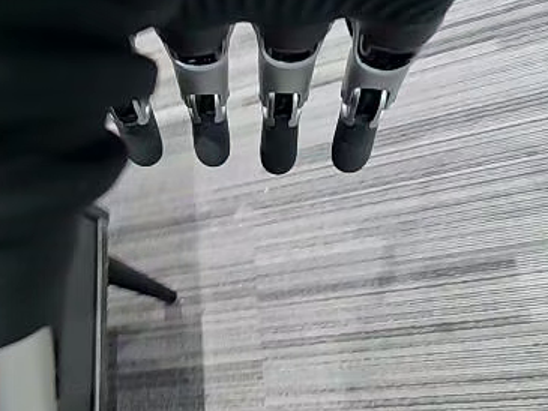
The photo places pixel 392,123 at a depth of 729 millimeters.
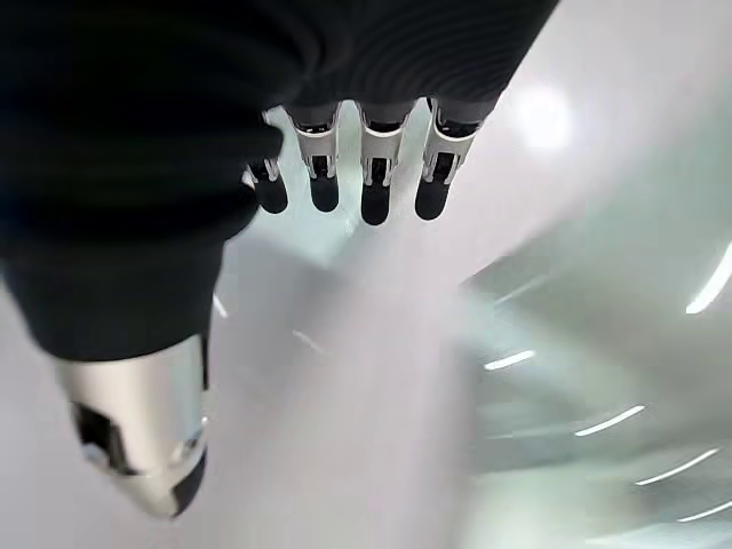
The photo places pixel 435,105 at a depth of 110 millimeters.
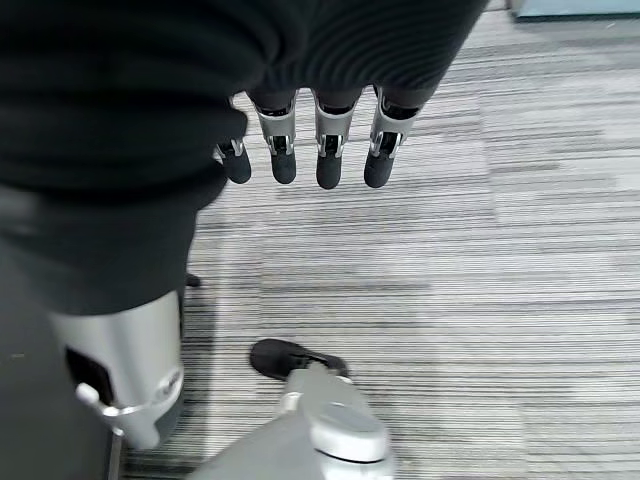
The photo places pixel 222,296 at a depth of 632 millimeters.
